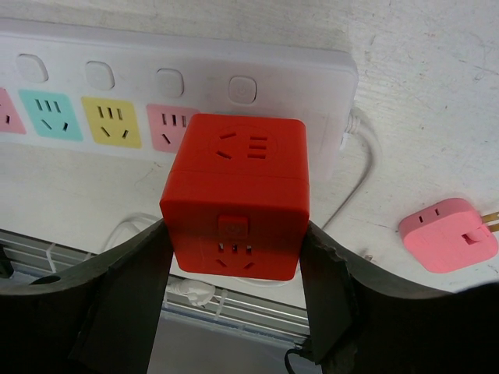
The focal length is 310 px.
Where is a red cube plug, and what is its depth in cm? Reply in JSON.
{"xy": [235, 202], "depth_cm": 11.7}
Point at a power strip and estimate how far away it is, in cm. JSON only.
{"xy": [113, 93], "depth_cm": 18.1}
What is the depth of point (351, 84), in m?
0.160
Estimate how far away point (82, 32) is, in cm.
17.3
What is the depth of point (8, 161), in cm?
27.5
